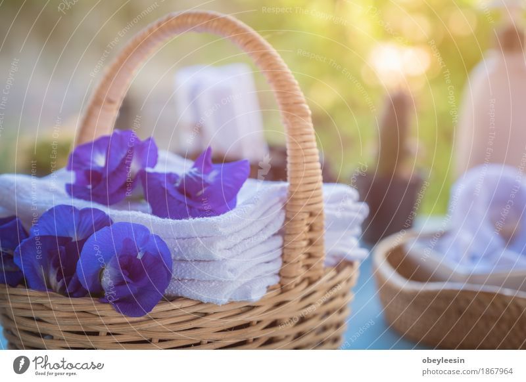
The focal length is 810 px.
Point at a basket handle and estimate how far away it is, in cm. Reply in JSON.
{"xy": [290, 113], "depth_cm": 36.6}
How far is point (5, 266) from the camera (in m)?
0.37
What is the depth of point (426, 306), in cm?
40.9
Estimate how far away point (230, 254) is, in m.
0.36
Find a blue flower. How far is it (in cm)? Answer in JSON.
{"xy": [196, 189], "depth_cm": 38.0}
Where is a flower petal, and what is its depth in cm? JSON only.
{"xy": [70, 222], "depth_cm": 36.4}
